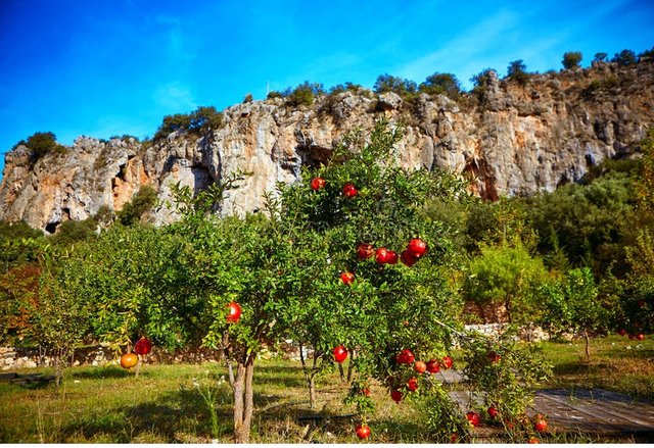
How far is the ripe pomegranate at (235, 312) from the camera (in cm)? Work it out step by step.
Opposite edges: (234, 301), (234, 323)
True size ≈ 22.6 cm
Size in the image = 323 − 301 = 22 px
Focal length ≈ 390 px
Distance = focal length × true size ÷ size in the image = 390 × 22.6 ÷ 22 = 400.6 cm
